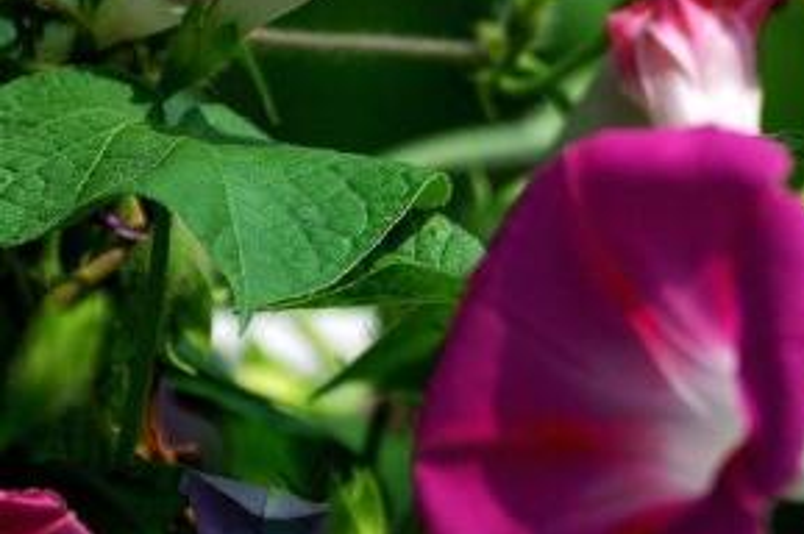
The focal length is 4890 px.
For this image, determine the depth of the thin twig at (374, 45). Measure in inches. roughly 23.3 in
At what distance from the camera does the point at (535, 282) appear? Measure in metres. roughly 0.435 m
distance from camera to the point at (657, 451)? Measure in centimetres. roughly 44.1 cm
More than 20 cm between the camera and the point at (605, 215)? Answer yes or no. yes
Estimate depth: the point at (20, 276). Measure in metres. roughly 0.534 m
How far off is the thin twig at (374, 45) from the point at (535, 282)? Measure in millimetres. roughly 161 mm
